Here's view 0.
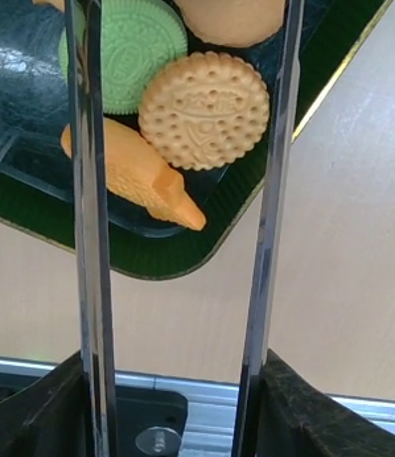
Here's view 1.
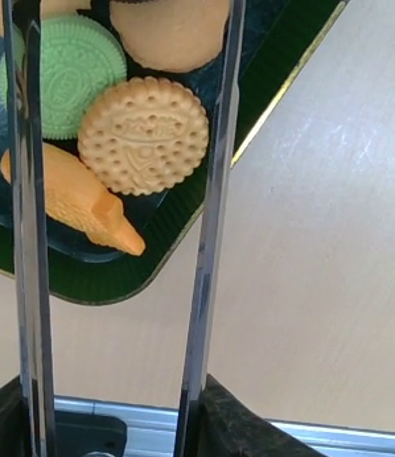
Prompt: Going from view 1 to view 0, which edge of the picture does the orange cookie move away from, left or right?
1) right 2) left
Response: 2

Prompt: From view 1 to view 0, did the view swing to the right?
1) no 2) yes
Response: 1

